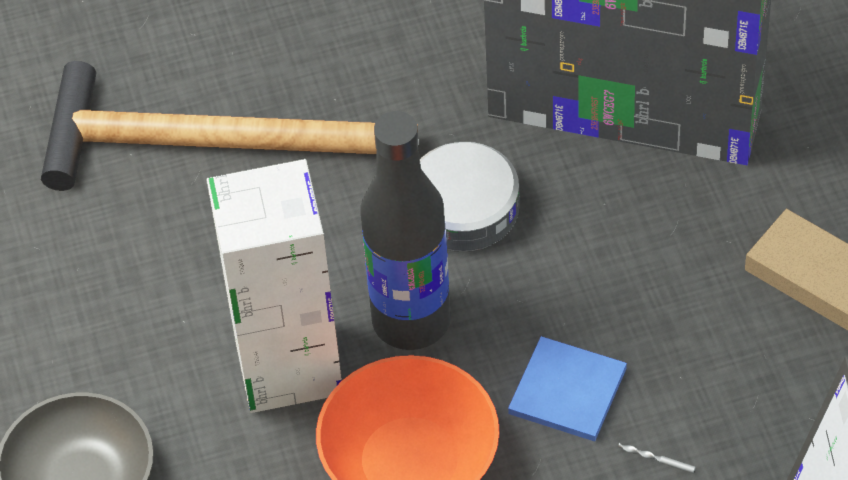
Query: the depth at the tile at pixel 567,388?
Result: About 2.05 metres from the camera.
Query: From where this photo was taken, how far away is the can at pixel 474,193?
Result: The depth is 2.12 metres.
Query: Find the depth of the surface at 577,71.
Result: Estimated at 2.13 metres.
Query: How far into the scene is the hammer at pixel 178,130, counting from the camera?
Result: Looks like 2.18 metres.
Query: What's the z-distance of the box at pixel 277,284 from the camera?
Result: I'd estimate 1.93 metres.
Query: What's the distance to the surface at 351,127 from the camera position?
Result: Maybe 2.17 metres.
